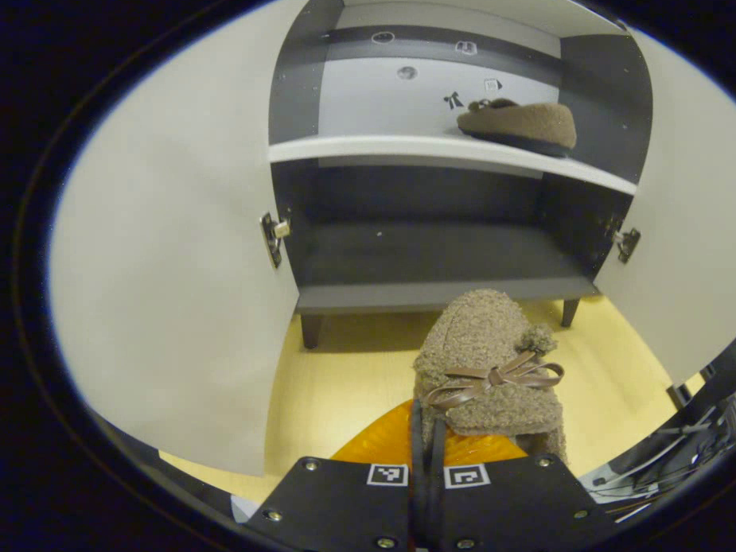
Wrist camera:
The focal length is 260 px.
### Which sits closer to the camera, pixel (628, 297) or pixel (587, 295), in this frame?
pixel (628, 297)

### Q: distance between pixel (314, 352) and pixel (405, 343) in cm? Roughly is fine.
14

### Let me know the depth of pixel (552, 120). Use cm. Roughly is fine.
19

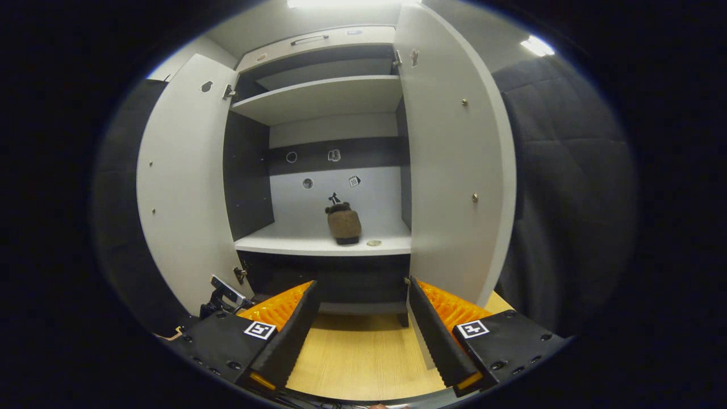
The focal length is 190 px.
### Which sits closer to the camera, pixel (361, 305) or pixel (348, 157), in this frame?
pixel (361, 305)

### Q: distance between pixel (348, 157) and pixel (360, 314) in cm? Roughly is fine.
57

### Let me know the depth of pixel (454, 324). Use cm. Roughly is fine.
7

